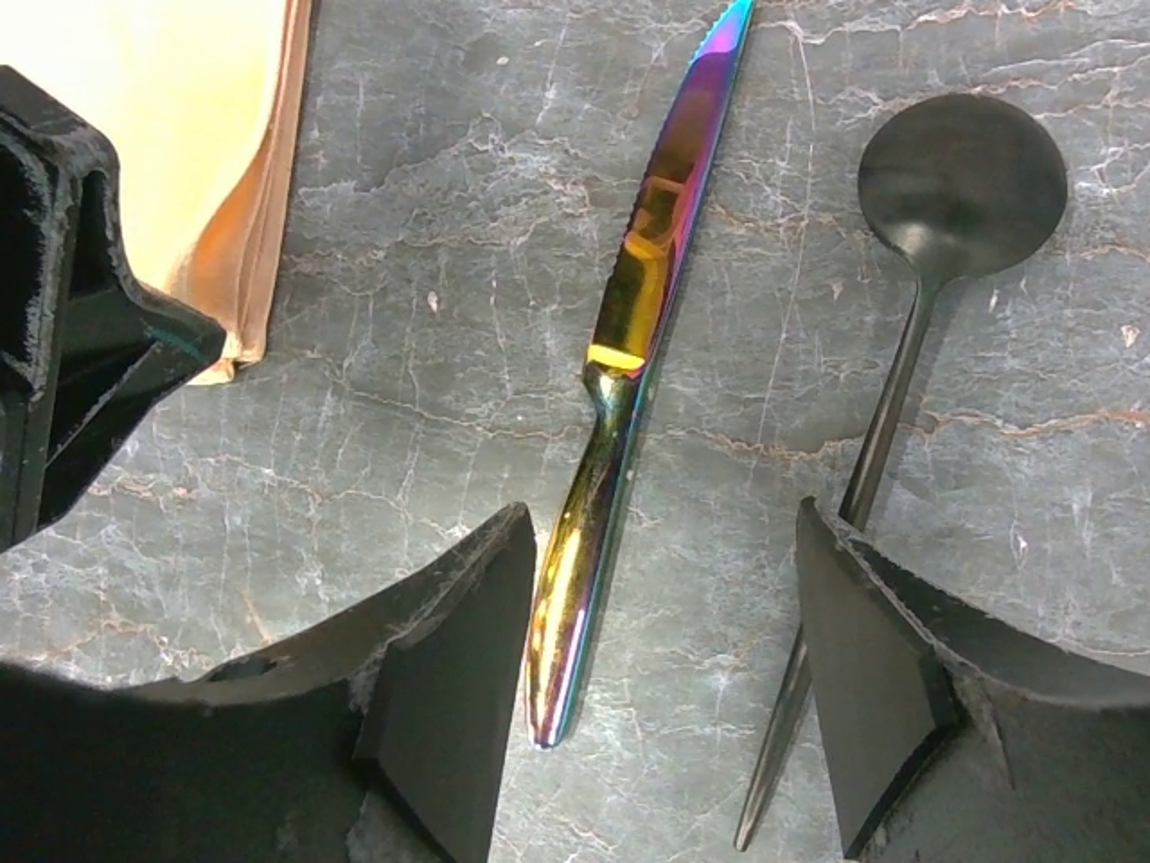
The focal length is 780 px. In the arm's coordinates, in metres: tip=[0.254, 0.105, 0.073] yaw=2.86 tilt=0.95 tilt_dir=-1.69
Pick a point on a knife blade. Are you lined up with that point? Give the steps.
Knife blade: pixel (656, 238)
Spot straight below the gripper: (718, 506)
Error right in the image ≈ -0.015 m
Error up in the image ≈ 0.074 m
Image right, in the arm's axes = (cos(yaw), sin(yaw)) = (cos(2.86), sin(2.86)) = (-0.961, 0.278)
Image up, in the arm's axes = (-sin(yaw), cos(yaw)) = (-0.278, -0.961)
Move = error right × image right + error up × image up = -0.015 × (-0.961, 0.278) + 0.074 × (-0.278, -0.961) = (-0.006, -0.075) m
Target = tip + move = (0.254, 0.105) + (-0.006, -0.075) = (0.248, 0.030) m
Length of the move = √((-0.006)² + (-0.075)²) = 0.075 m
Lined up (within 0.02 m)? 0.075 ≥ 0.02, so no
